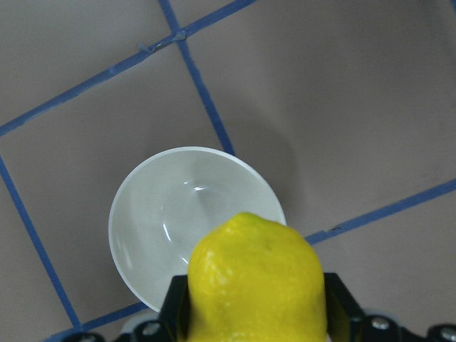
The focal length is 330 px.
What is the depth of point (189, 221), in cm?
34.5
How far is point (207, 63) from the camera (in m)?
0.33
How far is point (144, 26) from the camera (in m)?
0.33
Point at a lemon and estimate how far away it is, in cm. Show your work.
Pixel: (257, 281)
Endpoints: (188, 277), (323, 277)
Size in the image = 323 - 188 = 135 px
Physical size ≈ 5.7 cm
Depth = focal length × physical size / size in the image = 330 × 5.7 / 135 = 13.9 cm
